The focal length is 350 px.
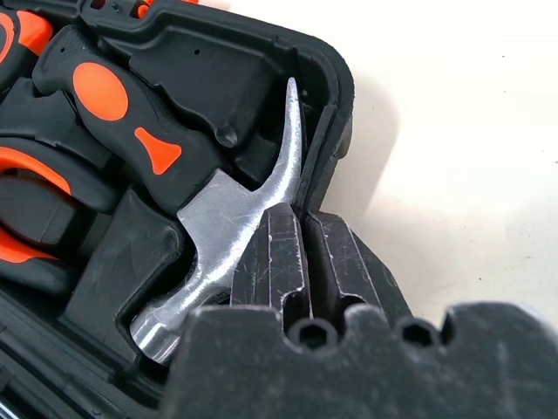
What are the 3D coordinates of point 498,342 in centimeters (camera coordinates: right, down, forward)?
(2.9, 1.8, 4.6)

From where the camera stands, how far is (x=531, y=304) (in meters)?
0.108

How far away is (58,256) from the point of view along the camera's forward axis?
0.453 ft

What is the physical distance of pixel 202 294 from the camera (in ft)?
0.342

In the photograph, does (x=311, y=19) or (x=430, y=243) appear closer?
(x=430, y=243)

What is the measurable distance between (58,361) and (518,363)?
12.7 cm

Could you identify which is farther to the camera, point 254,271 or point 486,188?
point 486,188

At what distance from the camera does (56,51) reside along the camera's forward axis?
15.9 cm

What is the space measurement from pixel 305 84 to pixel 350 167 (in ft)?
0.118

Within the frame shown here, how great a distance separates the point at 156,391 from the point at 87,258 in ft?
0.197

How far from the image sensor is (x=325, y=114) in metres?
0.105

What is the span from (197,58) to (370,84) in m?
0.071

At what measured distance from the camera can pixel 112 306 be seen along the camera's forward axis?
119 millimetres

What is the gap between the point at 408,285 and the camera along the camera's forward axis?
0.387 ft

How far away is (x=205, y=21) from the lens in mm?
130

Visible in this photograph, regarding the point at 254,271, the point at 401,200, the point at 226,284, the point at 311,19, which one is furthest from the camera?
the point at 311,19

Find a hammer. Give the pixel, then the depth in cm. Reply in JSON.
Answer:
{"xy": [234, 219], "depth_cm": 10.7}

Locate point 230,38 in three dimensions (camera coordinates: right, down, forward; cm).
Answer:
(-1.7, -6.2, 12.6)
